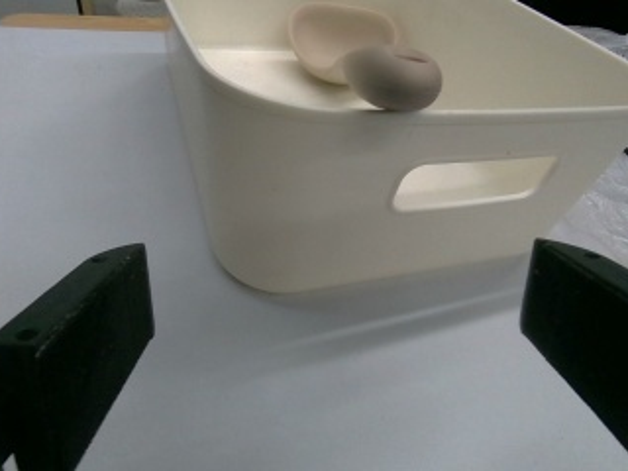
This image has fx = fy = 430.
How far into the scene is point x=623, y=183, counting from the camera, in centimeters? 32 cm
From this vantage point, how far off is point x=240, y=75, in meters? 0.33 m
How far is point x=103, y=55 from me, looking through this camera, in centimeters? 32 cm
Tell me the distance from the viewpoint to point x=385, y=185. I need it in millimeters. 148 mm
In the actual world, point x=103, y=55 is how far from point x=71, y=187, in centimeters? 16 cm
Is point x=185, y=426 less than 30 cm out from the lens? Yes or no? yes
